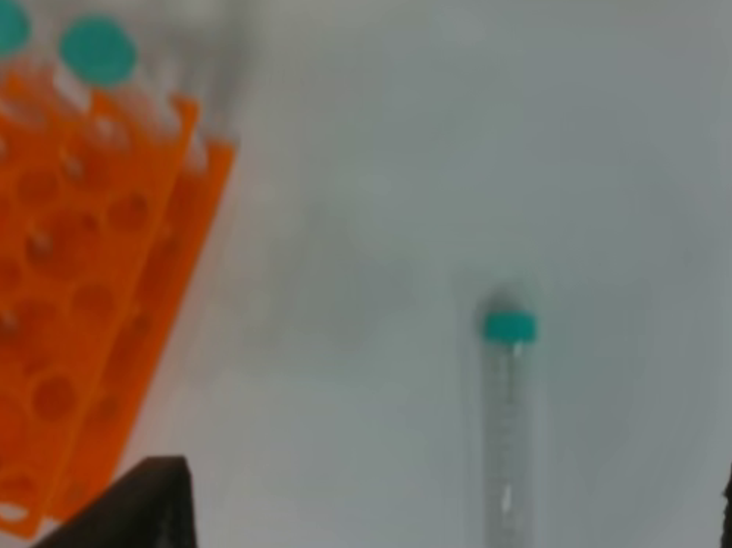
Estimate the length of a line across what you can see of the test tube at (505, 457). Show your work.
True span: about 1.8 cm
Opposite edges: (482, 457), (529, 457)
Span in the image = 529 - 482 = 47 px
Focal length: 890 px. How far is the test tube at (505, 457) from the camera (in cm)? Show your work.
Distance from the camera = focal length * true span / span in the image = 890 * 1.8 / 47 = 34.1 cm
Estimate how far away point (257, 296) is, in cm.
37.0
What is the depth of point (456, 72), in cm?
39.3
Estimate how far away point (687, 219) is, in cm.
36.9
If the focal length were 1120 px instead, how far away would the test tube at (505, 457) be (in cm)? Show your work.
Distance from the camera = focal length * true span / span in the image = 1120 * 1.8 / 47 = 42.9 cm
